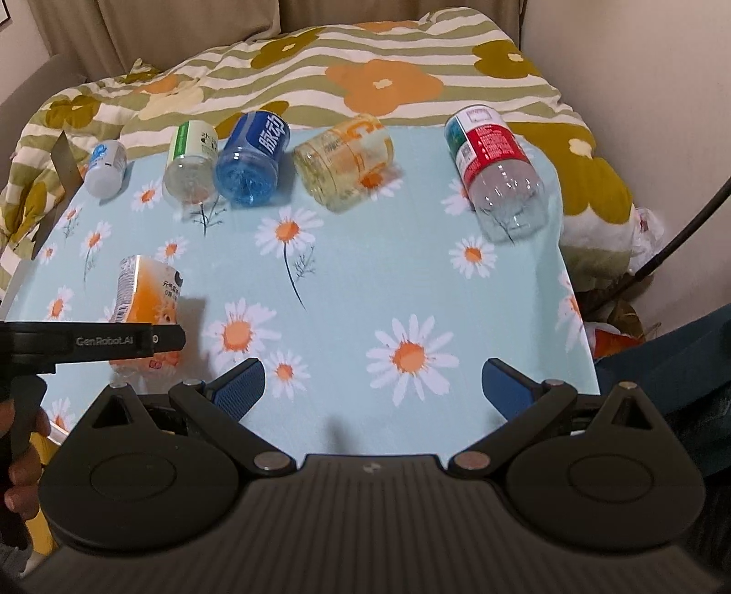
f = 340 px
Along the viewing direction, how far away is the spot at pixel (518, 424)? 7 cm.
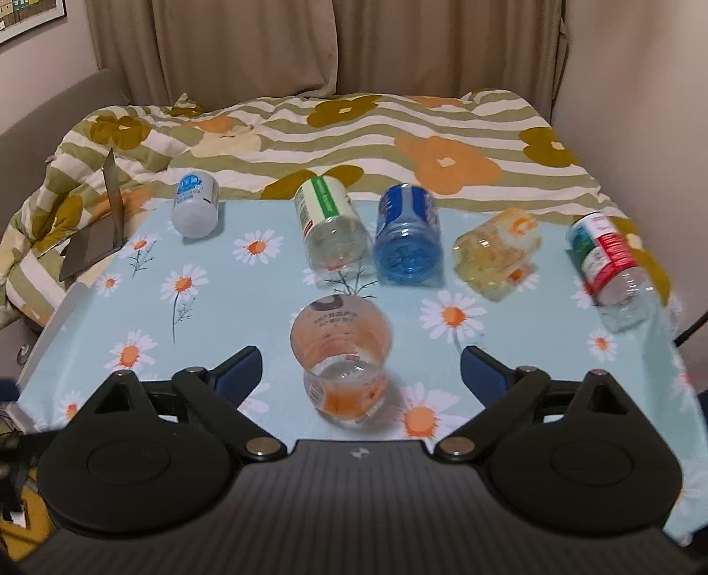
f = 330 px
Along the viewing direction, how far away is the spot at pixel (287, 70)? 119 cm.
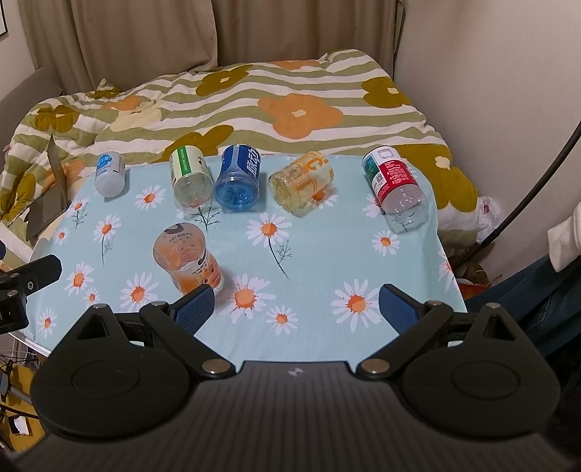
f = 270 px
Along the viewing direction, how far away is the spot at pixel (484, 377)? 4 cm.
